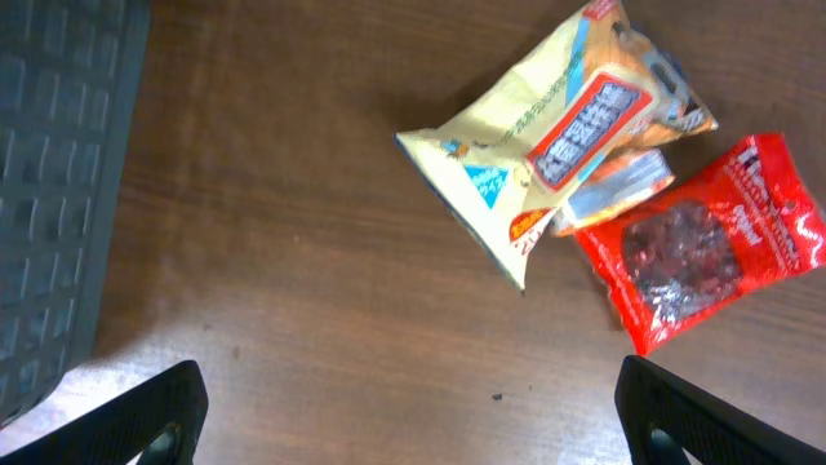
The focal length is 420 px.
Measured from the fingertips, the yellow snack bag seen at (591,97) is 25.5 cm away.
